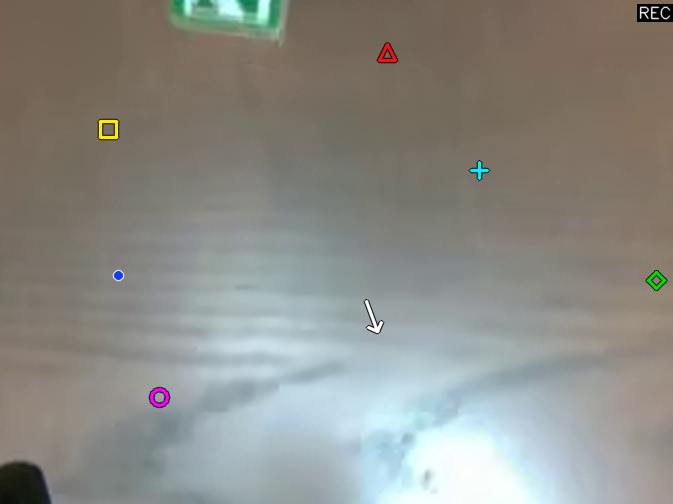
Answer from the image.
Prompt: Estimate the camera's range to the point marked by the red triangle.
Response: 260 millimeters.

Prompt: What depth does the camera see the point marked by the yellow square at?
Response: 267 millimeters.

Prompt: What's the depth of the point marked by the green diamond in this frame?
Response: 277 millimeters.

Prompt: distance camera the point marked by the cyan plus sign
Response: 269 millimeters.

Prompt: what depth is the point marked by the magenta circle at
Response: 289 millimeters.

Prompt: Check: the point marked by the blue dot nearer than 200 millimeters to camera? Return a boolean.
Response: False

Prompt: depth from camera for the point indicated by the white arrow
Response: 283 millimeters.

